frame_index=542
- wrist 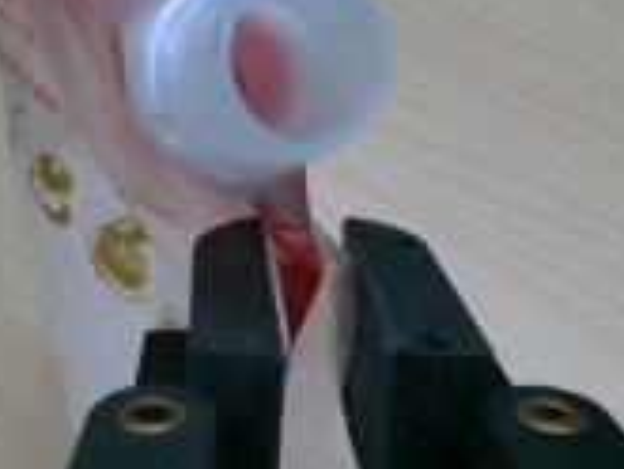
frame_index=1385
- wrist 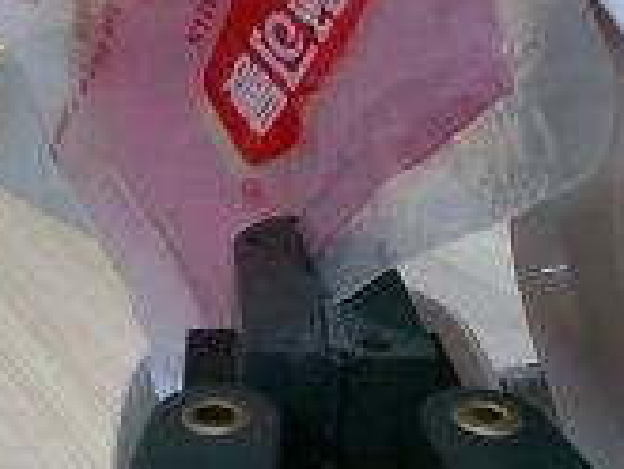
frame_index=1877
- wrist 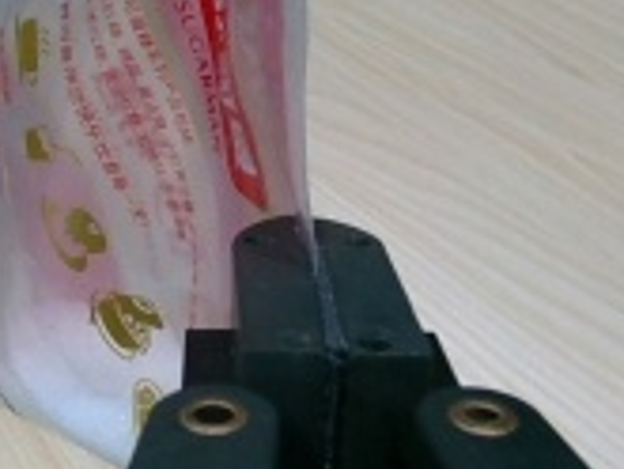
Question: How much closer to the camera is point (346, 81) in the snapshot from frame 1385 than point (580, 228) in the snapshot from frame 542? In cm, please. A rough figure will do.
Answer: 21cm

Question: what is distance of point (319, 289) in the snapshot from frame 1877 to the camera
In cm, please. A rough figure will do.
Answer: Around 9cm

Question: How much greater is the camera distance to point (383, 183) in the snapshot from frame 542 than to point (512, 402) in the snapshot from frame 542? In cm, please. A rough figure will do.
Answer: Around 26cm

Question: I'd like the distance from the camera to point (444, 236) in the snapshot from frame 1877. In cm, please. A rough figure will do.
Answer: Around 40cm

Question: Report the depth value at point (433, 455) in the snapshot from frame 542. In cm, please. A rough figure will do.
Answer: Around 8cm

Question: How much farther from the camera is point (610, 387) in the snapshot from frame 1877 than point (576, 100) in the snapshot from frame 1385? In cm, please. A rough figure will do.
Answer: 26cm

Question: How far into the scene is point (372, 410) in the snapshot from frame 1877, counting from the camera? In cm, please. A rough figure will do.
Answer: Around 8cm

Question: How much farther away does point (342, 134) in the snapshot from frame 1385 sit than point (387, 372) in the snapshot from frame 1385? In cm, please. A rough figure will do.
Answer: Around 3cm

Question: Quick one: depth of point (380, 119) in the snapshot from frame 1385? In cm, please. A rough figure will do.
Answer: Around 10cm

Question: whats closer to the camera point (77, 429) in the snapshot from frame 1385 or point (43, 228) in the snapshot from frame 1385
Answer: Point (77, 429) in the snapshot from frame 1385

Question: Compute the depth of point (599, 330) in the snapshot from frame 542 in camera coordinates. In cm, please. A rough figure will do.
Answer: Around 29cm

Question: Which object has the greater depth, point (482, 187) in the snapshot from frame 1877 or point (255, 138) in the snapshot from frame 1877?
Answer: Point (482, 187) in the snapshot from frame 1877

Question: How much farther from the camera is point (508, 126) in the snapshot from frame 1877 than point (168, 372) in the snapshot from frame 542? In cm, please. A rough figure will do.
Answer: 37cm

